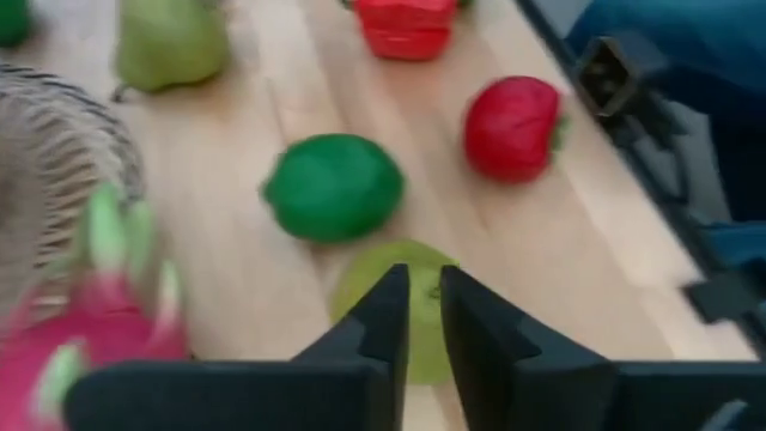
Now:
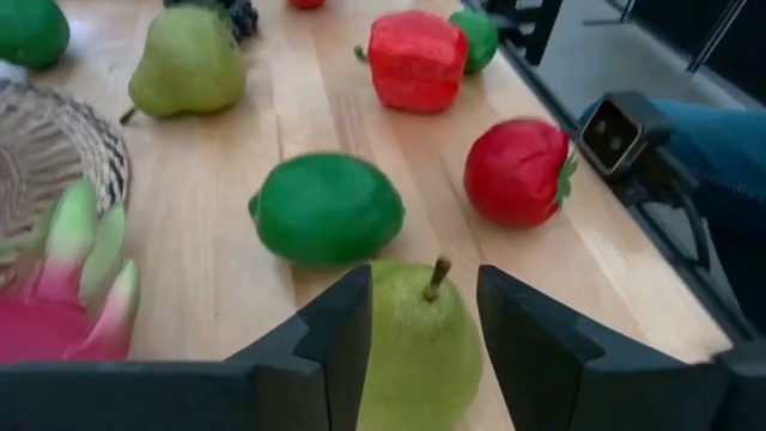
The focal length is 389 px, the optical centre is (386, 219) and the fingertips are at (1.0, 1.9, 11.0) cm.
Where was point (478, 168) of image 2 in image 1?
[473, 133]
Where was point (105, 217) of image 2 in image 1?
[130, 213]
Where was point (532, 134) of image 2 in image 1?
[525, 97]
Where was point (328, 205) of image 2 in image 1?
[338, 190]
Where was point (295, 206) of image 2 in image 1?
[308, 193]
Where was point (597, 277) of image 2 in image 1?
[586, 223]
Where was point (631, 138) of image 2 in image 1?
[624, 82]
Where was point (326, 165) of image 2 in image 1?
[331, 148]
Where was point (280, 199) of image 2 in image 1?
[293, 187]
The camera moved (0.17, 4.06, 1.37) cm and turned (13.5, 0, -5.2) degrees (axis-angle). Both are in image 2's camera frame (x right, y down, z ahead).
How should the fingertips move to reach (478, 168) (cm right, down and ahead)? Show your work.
Match in image 1: (473, 133)
Lens distortion: small
Corrected for the turn = (473, 133) rotated by (-13.5, 0, 5.2) degrees = (474, 234)
Disparity in y = 234 - 168 = 66 px
Pixels from centre = 234 - 219 = 15 px
Depth = (focal length · move down - pixels from centre · move ahead) / disparity = (389 · 4.06 - 15 · 1.37) / 66 = (1579.34 - 20.55) / 66 = 1558.79 / 66 = 23.6 cm
Right of the camera = (x - centre x) · depth / focal length = (478 - 386) · 23.6 / 389 = 5.6 cm
Down from the camera = (y - centre y) · depth / focal length = (168 - 219) · 23.6 / 389 = -3.1 cm
From the fingertips = (right, down, depth) - fingertips = (5.6, -3.1, 23.6) - (1.0, 1.9, 11.0) = (4.6, -5.0, 12.6) cm
Between the fingers? no
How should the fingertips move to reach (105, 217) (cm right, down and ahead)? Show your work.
Match in image 1: (130, 213)
Lens distortion: small
Corrected for the turn = (130, 213) rotated by (-13.5, 0, 5.2) degrees = (123, 282)
Disparity in y = 282 - 217 = 65 px
Pixels from centre = 282 - 219 = 63 px
Depth = (focal length · move down - pixels from centre · move ahead) / disparity = (389 · 4.06 - 63 · 1.37) / 65 = (1579.34 - 86.31) / 65 = 1493.03 / 65 = 23.0 cm
Right of the camera ≈ -16.8 cm
Down from the camera ≈ -0.1 cm
From the fingertips = (right, down, depth) - fingertips = (-16.8, -0.1, 23.0) - (1.0, 1.9, 11.0) = (-17.8, -2.0, 12.0) cm
Between the fingers? no
